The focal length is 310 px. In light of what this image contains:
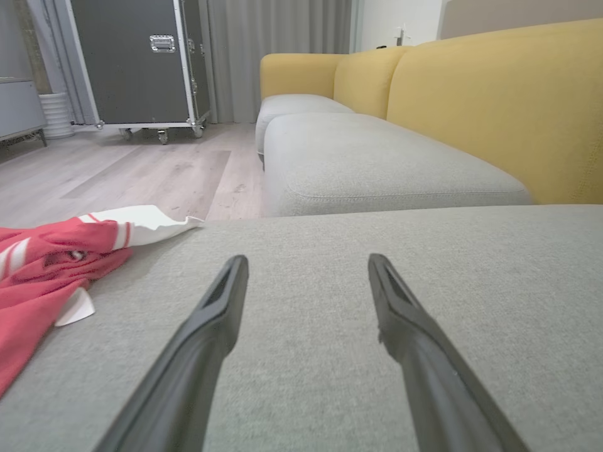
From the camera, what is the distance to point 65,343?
20.0cm

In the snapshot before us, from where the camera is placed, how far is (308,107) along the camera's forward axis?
1.78m

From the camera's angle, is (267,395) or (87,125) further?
(87,125)

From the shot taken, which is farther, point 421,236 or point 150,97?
point 150,97

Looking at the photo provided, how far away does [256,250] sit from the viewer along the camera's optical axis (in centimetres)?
31.2

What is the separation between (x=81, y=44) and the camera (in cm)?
209.0

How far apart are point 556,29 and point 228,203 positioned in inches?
48.16

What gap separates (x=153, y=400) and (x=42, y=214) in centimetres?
165.0

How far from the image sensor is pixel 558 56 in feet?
2.12

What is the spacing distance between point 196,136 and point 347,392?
9.312 feet

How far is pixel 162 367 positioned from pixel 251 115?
3705 millimetres

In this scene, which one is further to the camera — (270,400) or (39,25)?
(39,25)

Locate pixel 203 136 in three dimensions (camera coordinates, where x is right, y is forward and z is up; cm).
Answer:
(-86.4, 274.9, 78.9)

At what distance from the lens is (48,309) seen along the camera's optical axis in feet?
0.68

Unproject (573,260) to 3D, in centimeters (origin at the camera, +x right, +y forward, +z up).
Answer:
(26.9, 28.9, -3.4)

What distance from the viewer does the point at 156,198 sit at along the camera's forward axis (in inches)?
57.89

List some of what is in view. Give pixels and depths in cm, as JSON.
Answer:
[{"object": "black wheeled case", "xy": [137, 57], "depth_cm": 218.3}]

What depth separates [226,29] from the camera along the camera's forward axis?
10.314ft
